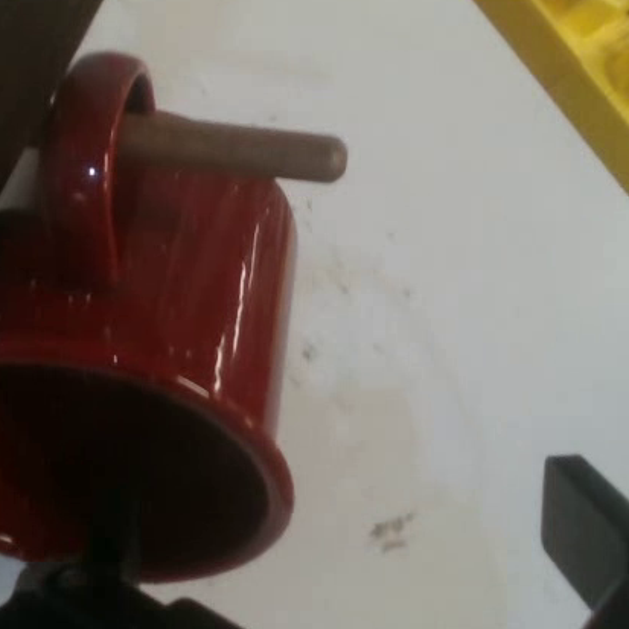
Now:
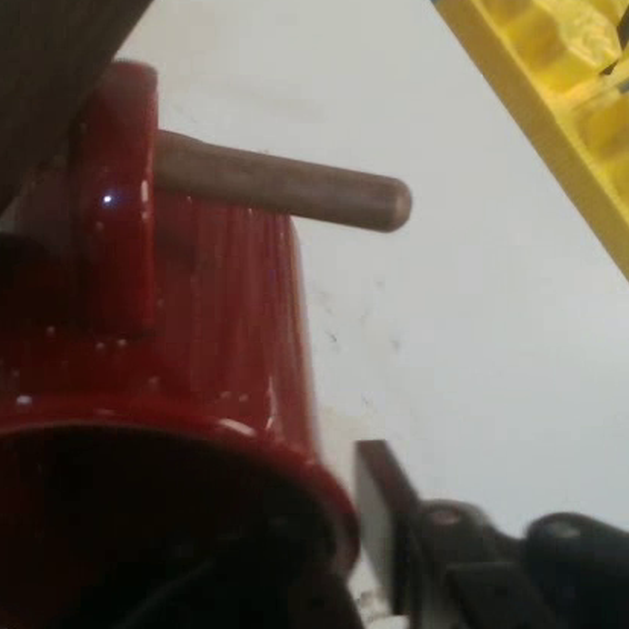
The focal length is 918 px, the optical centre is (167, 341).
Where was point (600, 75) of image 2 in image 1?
[627, 14]
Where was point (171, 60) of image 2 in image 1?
[179, 35]
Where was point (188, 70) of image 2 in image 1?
[196, 44]
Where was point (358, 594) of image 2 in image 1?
[369, 528]
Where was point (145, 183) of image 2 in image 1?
[107, 155]
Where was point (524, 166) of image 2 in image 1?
[538, 113]
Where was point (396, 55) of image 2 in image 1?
[404, 13]
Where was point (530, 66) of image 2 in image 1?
[553, 11]
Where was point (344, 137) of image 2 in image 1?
[353, 97]
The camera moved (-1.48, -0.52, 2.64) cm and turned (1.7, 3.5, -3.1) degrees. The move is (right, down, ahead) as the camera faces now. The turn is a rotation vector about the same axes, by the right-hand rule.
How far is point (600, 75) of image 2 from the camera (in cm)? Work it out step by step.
In image 1: (627, 14)
Lens distortion: small
Corrected for the turn = (627, 14) rotated by (-1.7, -3.5, 3.1) degrees = (570, 76)
Parallax in x = 570 - 600 = -30 px
Pixels from centre = 570 - 167 = 403 px
Depth = (focal length · move right - pixels from centre · move ahead) / parallax = (918 · (-1.48) - 403 · 2.64) / (-30) = (-1358.64 - 1063.92) / (-30) = -2422.56 / (-30) = 80.8 cm
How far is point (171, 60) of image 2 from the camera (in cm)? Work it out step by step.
In image 1: (179, 35)
Lens distortion: small
Corrected for the turn = (179, 35) rotated by (-1.7, -3.5, 3.1) degrees = (139, 64)
Parallax in x = 139 - 171 = -32 px
Pixels from centre = 139 - 167 = -28 px
Depth = (focal length · move right - pixels from centre · move ahead) / parallax = (918 · (-1.48) - (-28) · 2.64) / (-32) = (-1358.64 - (-73.92)) / (-32) = -1284.72 / (-32) = 40.1 cm
